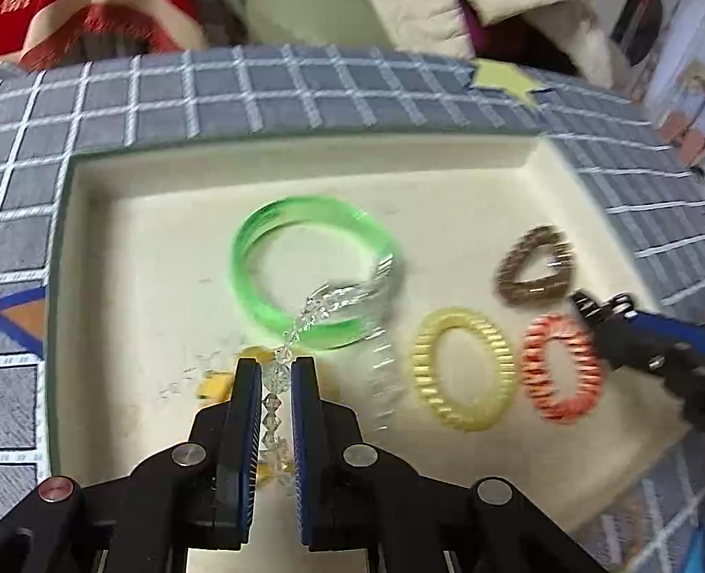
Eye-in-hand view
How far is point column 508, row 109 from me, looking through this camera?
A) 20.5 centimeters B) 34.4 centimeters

B

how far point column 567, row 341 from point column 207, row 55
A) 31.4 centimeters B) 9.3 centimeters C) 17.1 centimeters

A

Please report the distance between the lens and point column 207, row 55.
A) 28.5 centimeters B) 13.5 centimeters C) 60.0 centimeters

A

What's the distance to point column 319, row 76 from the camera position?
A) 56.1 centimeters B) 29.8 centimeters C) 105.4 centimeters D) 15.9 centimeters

B

